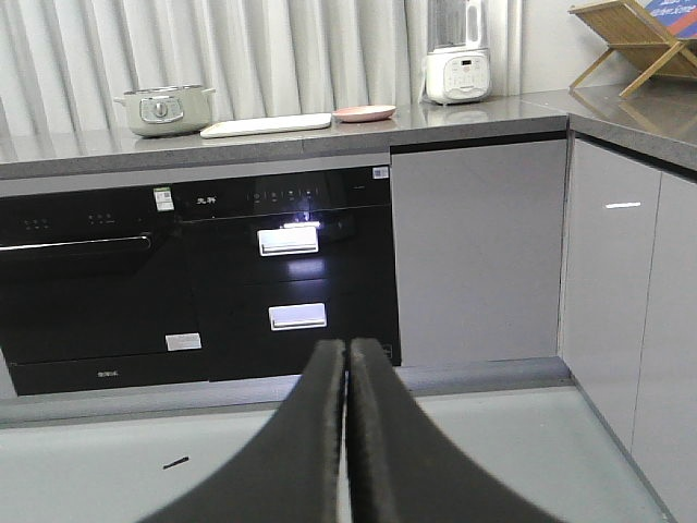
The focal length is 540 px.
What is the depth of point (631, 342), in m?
1.170
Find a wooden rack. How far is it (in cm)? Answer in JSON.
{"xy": [633, 33], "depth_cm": 160.4}
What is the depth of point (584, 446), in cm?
142.3
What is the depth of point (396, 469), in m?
0.070
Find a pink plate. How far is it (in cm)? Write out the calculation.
Position in the image: (364, 113)
Edges: (334, 116), (393, 111)
Size in the image = √((393 - 334)² + (116 - 111)²) = 59 px
Real size ≈ 17.8 cm
Distance from the camera = focal length · real size / size in the image = 540 · 17.8 / 59 = 162.9 cm
